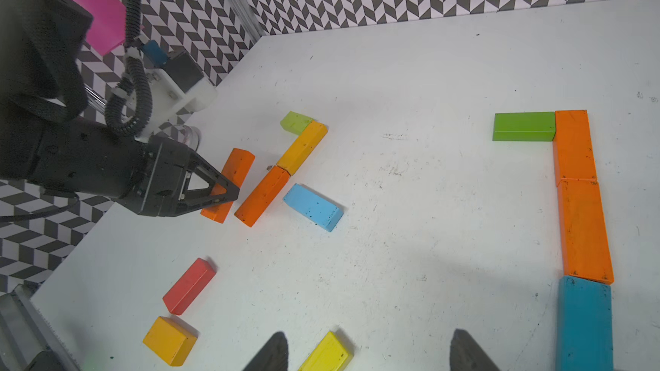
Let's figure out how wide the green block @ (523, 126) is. 0.032 m
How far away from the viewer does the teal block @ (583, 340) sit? 0.178 m
